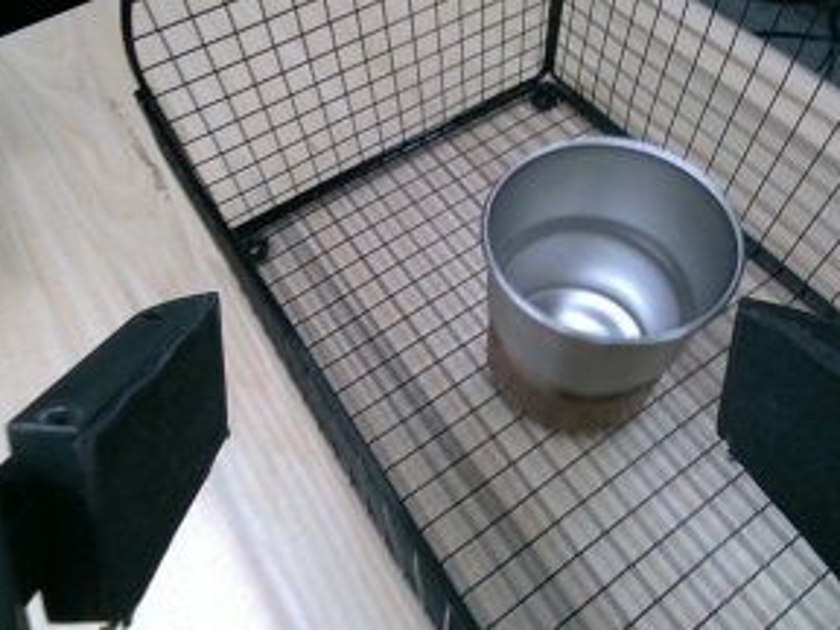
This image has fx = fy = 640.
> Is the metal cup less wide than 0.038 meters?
no
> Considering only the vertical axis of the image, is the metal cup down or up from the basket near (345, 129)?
down
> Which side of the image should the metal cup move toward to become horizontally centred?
left
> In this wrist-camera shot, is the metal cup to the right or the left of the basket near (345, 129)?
right
